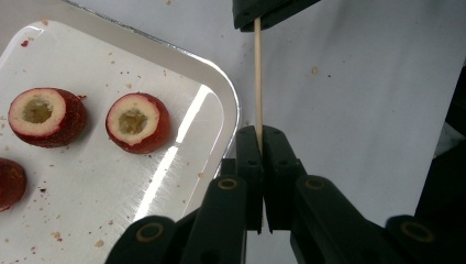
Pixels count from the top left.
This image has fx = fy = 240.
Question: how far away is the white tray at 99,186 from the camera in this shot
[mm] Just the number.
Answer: 128

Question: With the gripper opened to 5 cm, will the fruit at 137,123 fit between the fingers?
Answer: Yes.

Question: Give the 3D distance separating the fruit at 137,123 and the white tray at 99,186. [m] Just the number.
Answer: 0.044

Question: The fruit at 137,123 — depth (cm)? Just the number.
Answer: 11.6

